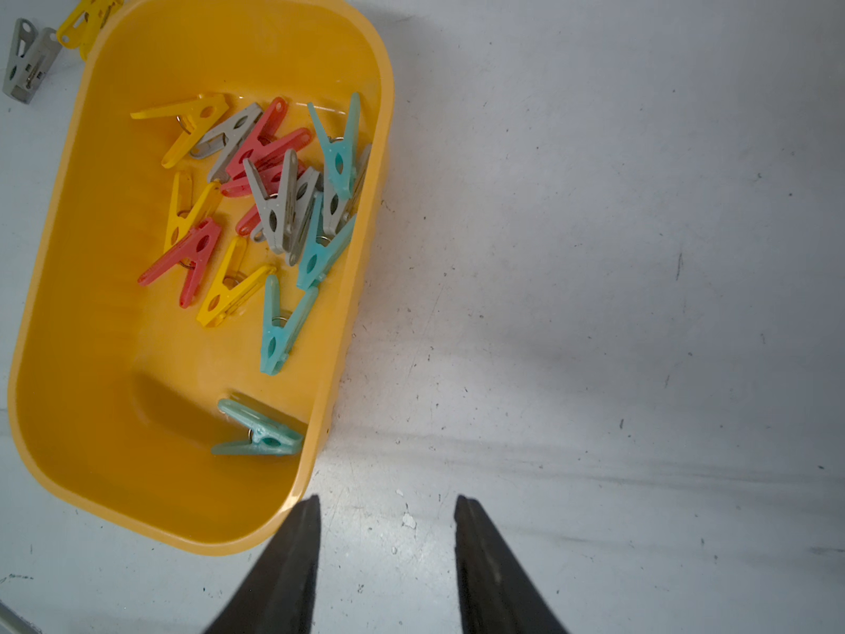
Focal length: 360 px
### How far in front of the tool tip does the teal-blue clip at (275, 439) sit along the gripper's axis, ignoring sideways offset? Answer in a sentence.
Projected onto the approach axis, the distance from the fingertips to the teal-blue clip at (275, 439) comes to 9.7 cm.

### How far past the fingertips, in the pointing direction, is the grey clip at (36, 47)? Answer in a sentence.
To be level with the grey clip at (36, 47), the gripper must still advance 26.0 cm.

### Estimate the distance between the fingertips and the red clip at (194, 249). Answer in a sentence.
Right now, the red clip at (194, 249) is 19.8 cm from the gripper tips.

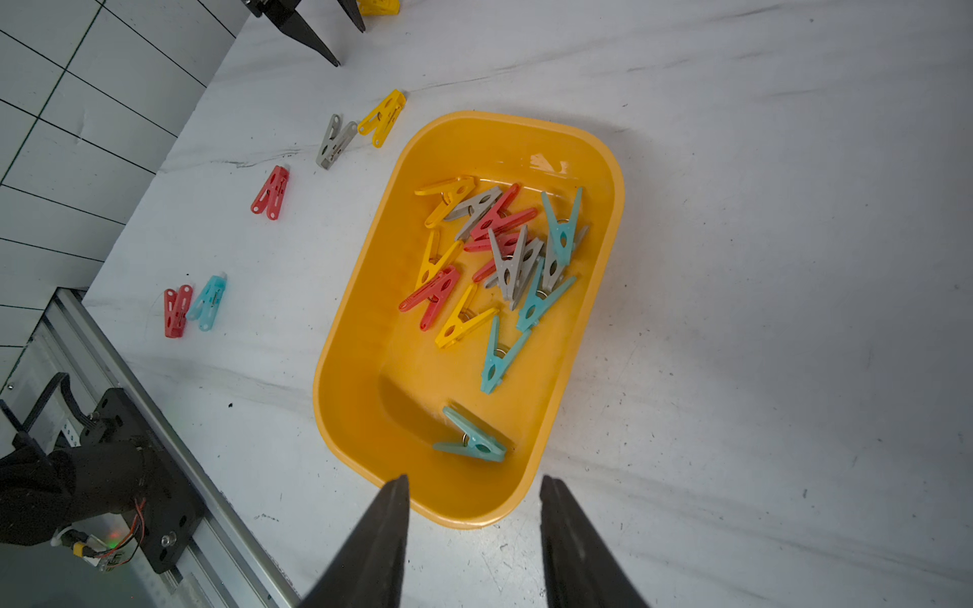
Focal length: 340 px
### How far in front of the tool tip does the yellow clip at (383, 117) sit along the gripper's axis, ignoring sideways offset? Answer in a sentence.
Projected onto the approach axis, the distance from the fingertips to the yellow clip at (383, 117) comes to 32.9 cm.

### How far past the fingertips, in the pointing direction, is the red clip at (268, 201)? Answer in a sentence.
To be level with the red clip at (268, 201), the gripper must still advance 31.6 cm.

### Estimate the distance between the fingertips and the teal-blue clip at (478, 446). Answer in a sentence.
Right now, the teal-blue clip at (478, 446) is 16.5 cm from the gripper tips.

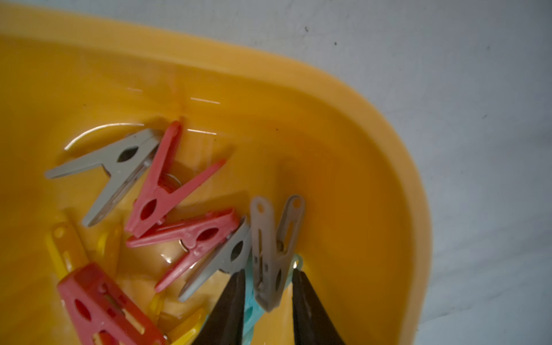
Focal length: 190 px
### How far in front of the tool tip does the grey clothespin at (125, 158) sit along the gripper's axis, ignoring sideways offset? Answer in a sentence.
Projected onto the approach axis, the distance from the fingertips to the grey clothespin at (125, 158) comes to 2.2 cm.

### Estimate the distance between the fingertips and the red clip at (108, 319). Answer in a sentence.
Right now, the red clip at (108, 319) is 7.6 cm from the gripper tips.

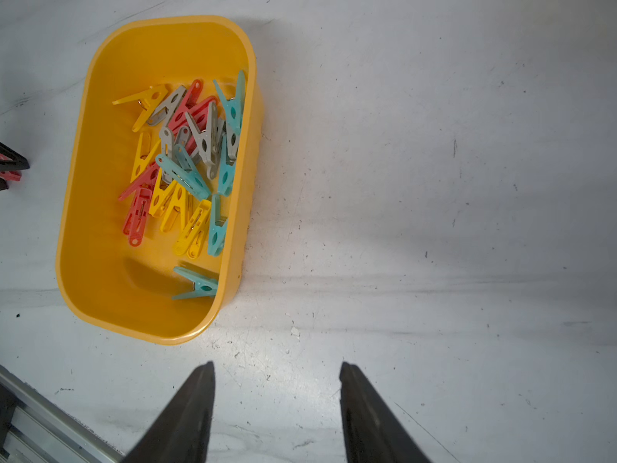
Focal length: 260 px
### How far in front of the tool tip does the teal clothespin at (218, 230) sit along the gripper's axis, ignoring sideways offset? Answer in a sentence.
Projected onto the approach axis, the distance from the fingertips to the teal clothespin at (218, 230) comes to 16.1 cm.

